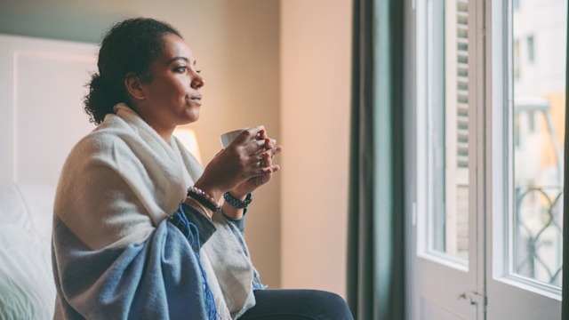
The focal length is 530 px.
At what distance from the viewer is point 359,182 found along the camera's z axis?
6.66 feet

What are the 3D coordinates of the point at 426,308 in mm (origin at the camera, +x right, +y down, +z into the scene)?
(502, 527, 1868)

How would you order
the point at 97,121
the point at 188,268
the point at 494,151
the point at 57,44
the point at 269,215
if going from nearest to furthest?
the point at 188,268
the point at 97,121
the point at 494,151
the point at 57,44
the point at 269,215

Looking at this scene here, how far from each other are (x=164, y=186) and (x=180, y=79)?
0.84ft

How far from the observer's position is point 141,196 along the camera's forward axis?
99 centimetres

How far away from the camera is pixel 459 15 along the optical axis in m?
1.80

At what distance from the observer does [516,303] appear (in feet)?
4.76

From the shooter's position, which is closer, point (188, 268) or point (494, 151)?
point (188, 268)

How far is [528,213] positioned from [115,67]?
1.19 m

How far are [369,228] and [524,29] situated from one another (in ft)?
2.77

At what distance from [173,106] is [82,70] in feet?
5.60

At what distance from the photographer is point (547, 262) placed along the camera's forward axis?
1455mm

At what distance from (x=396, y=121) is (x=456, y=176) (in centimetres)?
30

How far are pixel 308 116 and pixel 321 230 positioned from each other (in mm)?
597

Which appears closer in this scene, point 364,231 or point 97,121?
point 97,121

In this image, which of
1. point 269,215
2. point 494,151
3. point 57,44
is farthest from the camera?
point 269,215

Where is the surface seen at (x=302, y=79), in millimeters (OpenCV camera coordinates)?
(98, -433, 2842)

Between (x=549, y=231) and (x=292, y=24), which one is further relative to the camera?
(x=292, y=24)

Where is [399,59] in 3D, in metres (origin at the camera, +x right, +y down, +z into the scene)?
(0.43, -0.38, 1.98)

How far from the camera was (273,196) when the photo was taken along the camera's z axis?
123 inches

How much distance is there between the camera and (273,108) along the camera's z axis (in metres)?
3.12

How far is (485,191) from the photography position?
62.7 inches

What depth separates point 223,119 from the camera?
3.00m
